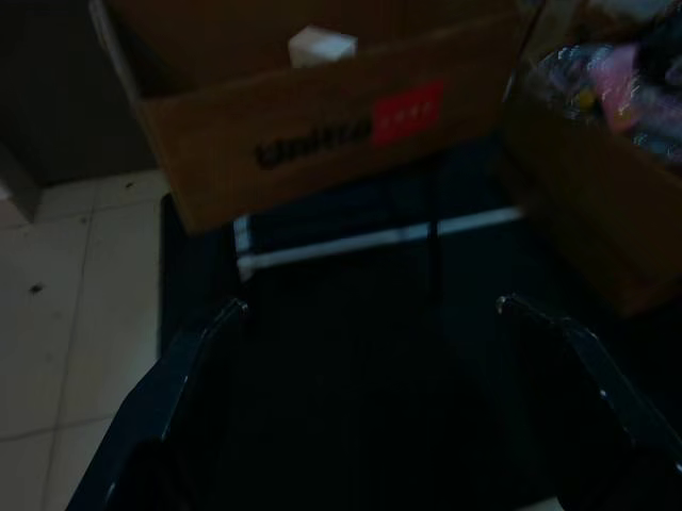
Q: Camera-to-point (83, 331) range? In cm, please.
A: about 86.2 cm
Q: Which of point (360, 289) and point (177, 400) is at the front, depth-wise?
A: point (177, 400)
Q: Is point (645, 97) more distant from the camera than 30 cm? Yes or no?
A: yes
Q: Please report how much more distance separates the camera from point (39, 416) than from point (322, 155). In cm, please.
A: about 28.1 cm
